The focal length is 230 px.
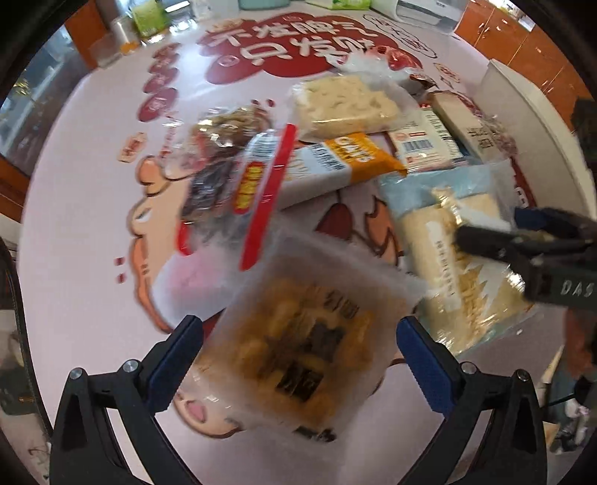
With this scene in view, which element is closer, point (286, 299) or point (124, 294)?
point (286, 299)

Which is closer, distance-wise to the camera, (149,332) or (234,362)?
(234,362)

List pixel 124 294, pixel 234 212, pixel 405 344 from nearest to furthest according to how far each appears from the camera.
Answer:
pixel 405 344, pixel 234 212, pixel 124 294

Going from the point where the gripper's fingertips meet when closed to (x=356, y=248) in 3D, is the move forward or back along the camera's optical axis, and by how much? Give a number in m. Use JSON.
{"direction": "forward", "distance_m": 0.026}

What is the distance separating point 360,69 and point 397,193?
0.463 ft

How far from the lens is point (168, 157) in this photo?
0.563 ft

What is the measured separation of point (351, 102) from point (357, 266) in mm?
131

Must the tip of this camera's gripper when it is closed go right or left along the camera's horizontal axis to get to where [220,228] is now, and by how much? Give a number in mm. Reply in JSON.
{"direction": "left", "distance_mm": 43}

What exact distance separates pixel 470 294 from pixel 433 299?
0.030m

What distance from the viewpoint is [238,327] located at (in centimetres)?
10.9

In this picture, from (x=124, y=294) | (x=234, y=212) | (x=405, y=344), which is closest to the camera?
(x=405, y=344)

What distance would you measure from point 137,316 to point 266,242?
124mm

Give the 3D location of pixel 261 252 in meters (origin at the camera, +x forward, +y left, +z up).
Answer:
(0.118, 0.018, 0.000)

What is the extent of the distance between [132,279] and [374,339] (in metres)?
0.177

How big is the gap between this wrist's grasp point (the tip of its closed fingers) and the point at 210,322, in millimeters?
62

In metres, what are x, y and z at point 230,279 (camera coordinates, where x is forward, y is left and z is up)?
(0.151, 0.045, -0.018)

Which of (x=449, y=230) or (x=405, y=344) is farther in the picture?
(x=449, y=230)

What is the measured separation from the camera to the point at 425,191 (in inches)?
5.94

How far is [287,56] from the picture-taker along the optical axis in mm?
208

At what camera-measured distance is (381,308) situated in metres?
0.113

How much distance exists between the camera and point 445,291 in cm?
13.1

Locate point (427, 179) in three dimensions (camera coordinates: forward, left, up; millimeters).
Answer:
(145, -97, 54)

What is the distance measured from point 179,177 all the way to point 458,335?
0.812 feet

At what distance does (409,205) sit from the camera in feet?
0.537

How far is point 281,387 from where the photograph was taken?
0.330 feet

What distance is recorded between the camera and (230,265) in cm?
15.3

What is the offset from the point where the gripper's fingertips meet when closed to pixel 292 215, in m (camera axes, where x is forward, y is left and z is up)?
(0.030, 0.003, 0.061)
